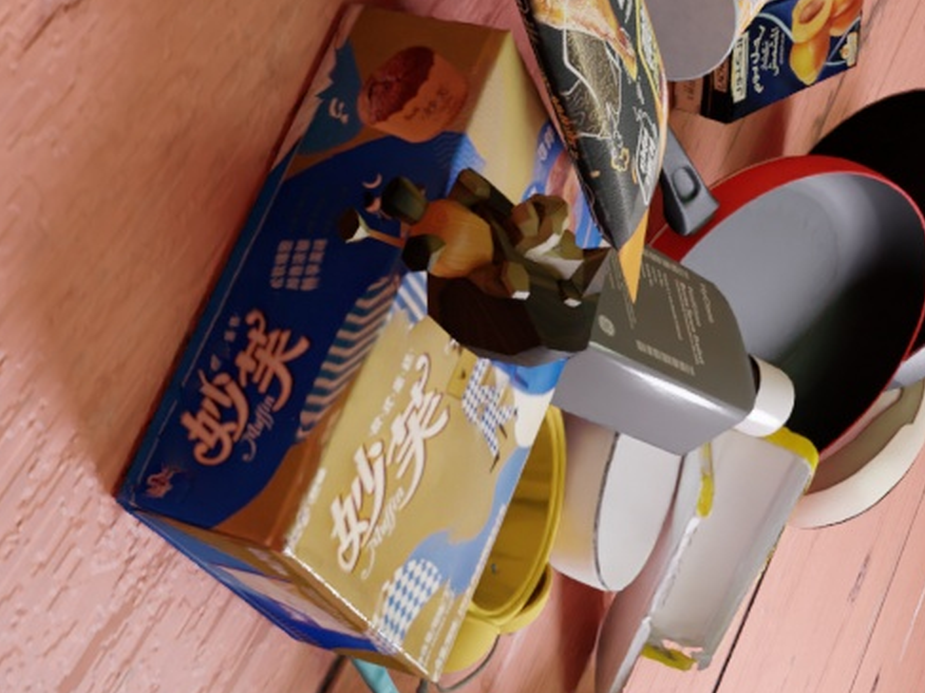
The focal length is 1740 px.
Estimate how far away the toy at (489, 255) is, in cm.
55.7
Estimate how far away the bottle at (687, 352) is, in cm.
81.5
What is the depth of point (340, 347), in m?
0.617
